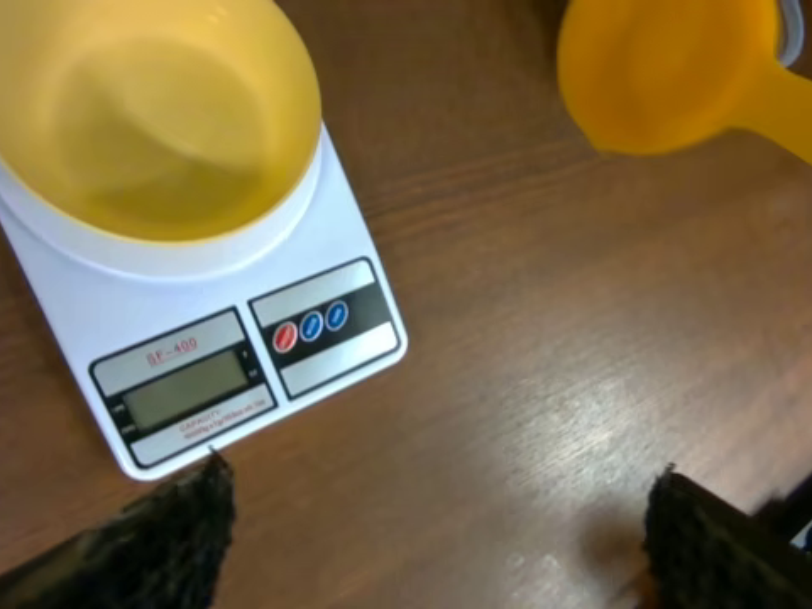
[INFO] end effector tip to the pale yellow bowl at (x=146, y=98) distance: 24 cm
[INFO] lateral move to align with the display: 11 cm to the left
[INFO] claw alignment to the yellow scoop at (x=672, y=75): 7 cm to the right / 6 cm up
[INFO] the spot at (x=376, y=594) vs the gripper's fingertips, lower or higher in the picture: lower
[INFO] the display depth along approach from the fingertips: 15 cm
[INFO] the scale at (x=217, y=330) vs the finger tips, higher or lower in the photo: higher
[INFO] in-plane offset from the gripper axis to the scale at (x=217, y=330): 11 cm to the left / 6 cm down
